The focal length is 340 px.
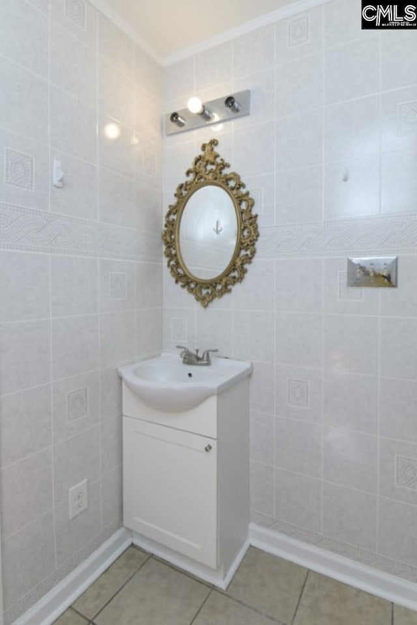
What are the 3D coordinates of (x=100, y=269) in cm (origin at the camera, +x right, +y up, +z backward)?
(-48, 19, -150)

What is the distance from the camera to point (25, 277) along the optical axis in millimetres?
1194

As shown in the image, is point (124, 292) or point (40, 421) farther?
point (124, 292)

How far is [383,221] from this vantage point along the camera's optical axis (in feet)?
4.43

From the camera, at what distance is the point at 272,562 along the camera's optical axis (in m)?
1.55

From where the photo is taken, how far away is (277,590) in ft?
4.58

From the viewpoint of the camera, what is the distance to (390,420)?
1368 mm

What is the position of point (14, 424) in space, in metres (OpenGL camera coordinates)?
(-0.67, -0.39, -1.17)

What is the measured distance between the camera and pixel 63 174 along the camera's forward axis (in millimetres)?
1316

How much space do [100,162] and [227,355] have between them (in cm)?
108

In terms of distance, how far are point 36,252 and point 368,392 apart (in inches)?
56.0

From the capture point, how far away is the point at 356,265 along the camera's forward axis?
1.40m

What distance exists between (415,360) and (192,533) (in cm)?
116

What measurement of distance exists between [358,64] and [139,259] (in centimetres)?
127

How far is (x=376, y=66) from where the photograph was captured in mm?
1348

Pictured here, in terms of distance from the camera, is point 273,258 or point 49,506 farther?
point 273,258

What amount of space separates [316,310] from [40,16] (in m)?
1.55

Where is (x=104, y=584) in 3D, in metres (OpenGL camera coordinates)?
(-0.44, -1.14, -1.41)

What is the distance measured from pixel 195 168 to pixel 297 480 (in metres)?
1.62

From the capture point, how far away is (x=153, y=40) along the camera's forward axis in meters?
1.68
